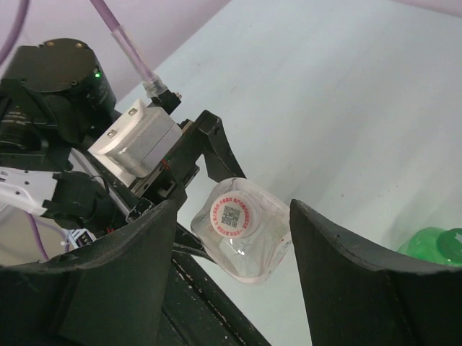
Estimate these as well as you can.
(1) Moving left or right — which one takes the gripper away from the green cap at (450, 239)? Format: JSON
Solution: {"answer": "left"}
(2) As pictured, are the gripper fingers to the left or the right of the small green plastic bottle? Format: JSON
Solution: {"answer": "left"}
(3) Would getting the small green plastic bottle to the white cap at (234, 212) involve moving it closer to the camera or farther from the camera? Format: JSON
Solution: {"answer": "closer"}
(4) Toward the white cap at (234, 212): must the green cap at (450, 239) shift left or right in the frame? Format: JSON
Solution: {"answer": "left"}
